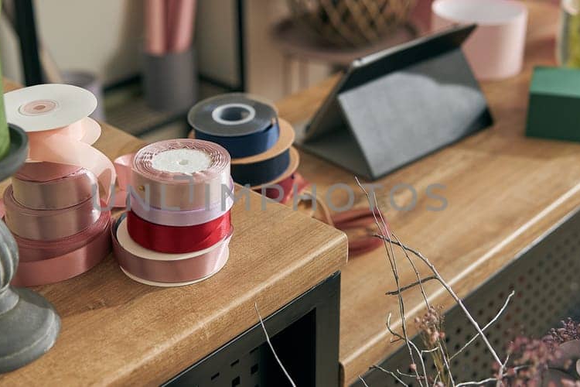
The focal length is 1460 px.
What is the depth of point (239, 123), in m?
1.146
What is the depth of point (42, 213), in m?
0.964
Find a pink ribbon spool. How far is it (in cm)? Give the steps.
Position in the image: (60, 128)
Edges: (21, 88), (114, 180)
Span in pixels = sqrt((114 - 21)^2 + (180 - 88)^2) = 131 px
Actual span ≈ 8.6 cm
Distance = focal length * actual span / span in pixels = 1460 * 8.6 / 131 = 95.8 cm
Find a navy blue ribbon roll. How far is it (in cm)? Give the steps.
Position in the image: (236, 125)
Edges: (189, 113), (278, 134)
Span in pixels = sqrt((278 - 189)^2 + (134 - 113)^2) = 91 px
Actual span ≈ 7.2 cm
Distance = focal length * actual span / span in pixels = 1460 * 7.2 / 91 = 115.5 cm
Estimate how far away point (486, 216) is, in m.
1.308
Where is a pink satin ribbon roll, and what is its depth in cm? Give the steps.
Position in the image: (165, 263)
Edges: (114, 253), (221, 268)
Span in pixels = sqrt((221 - 114)^2 + (268 - 253)^2) = 108 px
Actual span ≈ 7.3 cm
Distance = focal length * actual span / span in pixels = 1460 * 7.3 / 108 = 98.7 cm
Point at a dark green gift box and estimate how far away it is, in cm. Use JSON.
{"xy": [575, 106], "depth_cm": 142.1}
